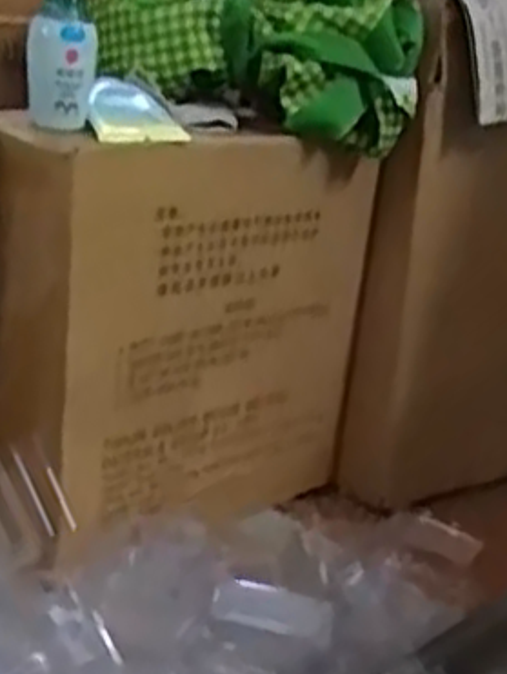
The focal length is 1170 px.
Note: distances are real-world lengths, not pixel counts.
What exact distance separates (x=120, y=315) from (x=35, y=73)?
146 millimetres

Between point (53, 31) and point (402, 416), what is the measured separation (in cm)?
40.4

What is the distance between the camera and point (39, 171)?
676mm

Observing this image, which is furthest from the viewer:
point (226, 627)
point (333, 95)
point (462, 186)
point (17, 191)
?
point (462, 186)

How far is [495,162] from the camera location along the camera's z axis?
0.89 m

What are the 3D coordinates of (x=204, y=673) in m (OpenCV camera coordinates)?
(-0.025, 0.174, 0.597)

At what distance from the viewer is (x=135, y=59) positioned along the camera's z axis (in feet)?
2.63

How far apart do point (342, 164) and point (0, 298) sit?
0.821ft

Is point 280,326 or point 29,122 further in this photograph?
point 280,326

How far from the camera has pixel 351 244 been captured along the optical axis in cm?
84.8

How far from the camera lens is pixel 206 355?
778mm

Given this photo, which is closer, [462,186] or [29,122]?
[29,122]

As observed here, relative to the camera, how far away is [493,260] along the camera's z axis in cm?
92.7

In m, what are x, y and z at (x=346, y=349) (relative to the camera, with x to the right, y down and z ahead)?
(0.070, 0.010, 0.883)

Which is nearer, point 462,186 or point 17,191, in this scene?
point 17,191

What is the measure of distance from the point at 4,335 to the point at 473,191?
14.77 inches

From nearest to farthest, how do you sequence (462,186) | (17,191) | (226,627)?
(226,627) < (17,191) < (462,186)

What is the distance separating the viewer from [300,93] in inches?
30.61

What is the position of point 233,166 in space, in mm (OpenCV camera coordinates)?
(-12, -106, 736)

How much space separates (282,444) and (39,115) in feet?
1.01

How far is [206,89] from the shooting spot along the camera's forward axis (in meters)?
0.82

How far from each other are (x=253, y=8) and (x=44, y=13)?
16.5 centimetres

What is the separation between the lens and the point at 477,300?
928 millimetres
